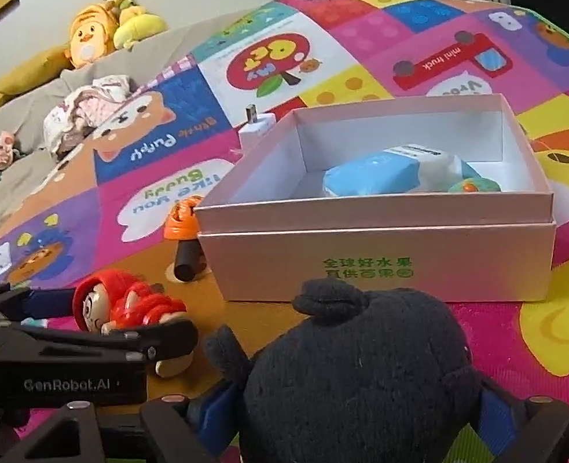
Tell me how far into the scene the point at x=230, y=219 sits, measured from the camera.
1) 24.6 centimeters
2) 17.1 centimeters

1

Next, the distance between the point at x=188, y=86 and the point at x=129, y=28.
1) 105.4 centimeters
2) 56.1 centimeters
3) 29.9 centimeters

1

For this image, is the camera closer to the point at x=129, y=28 or not, when compared with the point at x=242, y=84?
1) No
2) Yes

1

Assess if the point at x=188, y=86 is at a larger distance from the camera than the point at x=337, y=415.
1) No
2) Yes

2

What is the depth value of the point at x=124, y=89?
1) 134.3 centimeters
2) 293.3 centimeters
3) 640.6 centimeters
4) 61.5 centimeters

1

